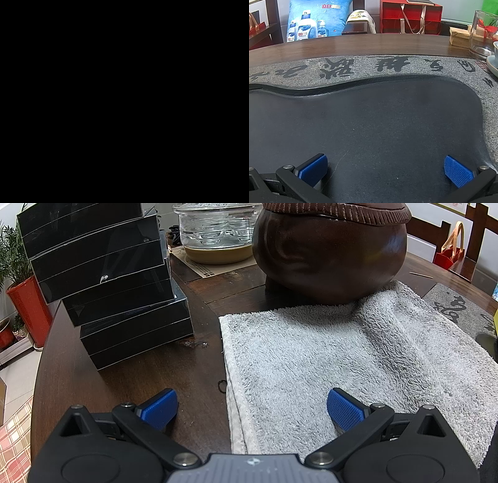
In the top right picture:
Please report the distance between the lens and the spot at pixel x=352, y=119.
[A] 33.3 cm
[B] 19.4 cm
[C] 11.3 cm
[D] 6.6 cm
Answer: B
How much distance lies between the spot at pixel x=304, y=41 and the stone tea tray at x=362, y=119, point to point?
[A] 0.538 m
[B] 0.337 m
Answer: B
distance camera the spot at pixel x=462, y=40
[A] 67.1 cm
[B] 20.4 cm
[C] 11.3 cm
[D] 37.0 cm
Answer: D
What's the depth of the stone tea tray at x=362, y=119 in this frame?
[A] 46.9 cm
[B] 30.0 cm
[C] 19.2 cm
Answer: C
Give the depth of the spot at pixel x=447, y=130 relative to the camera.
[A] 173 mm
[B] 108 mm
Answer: A
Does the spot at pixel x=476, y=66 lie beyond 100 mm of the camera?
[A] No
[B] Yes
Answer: B
